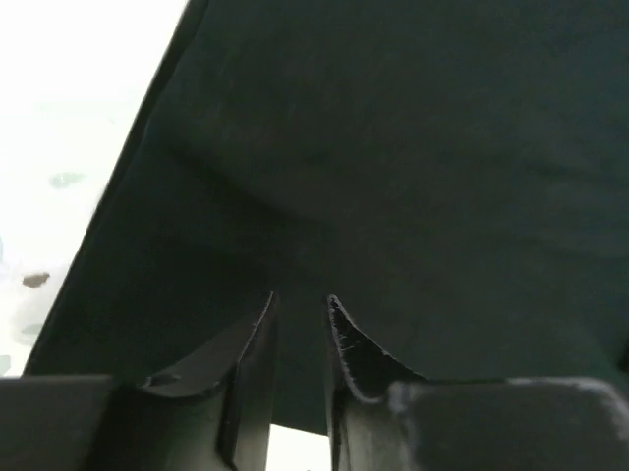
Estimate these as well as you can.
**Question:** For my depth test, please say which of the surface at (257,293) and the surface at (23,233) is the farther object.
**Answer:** surface at (257,293)

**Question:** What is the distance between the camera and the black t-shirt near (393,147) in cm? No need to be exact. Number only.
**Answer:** 18

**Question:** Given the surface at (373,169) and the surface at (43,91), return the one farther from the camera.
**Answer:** surface at (373,169)

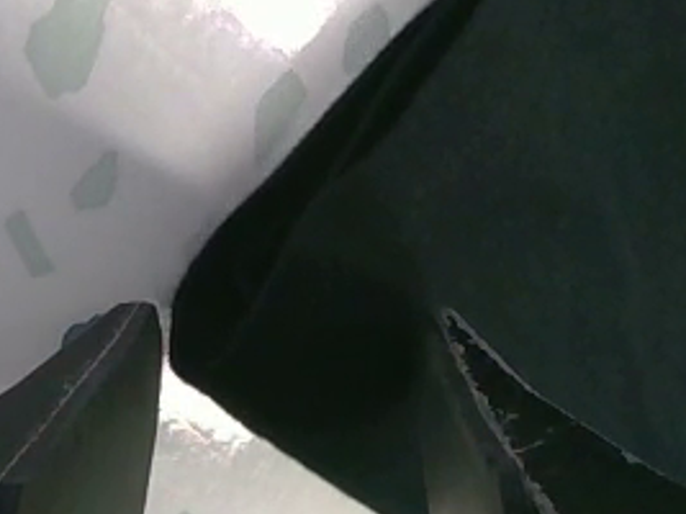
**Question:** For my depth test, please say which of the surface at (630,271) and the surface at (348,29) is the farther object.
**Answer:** surface at (630,271)

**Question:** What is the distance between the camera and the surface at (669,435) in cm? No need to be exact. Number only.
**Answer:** 21

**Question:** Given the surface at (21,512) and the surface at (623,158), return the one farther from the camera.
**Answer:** surface at (623,158)

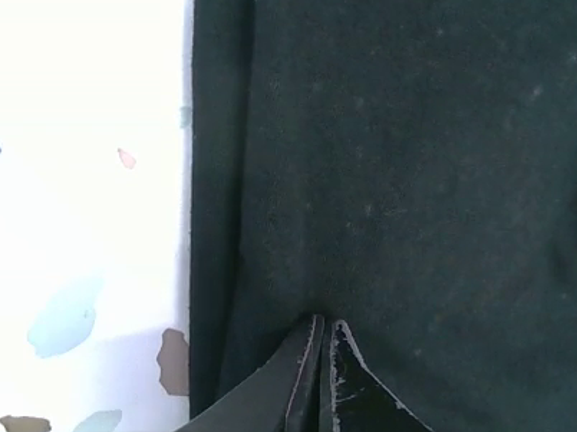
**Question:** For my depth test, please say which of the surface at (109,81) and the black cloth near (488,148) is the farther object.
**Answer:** black cloth near (488,148)

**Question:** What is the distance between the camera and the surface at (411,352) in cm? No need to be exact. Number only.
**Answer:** 17

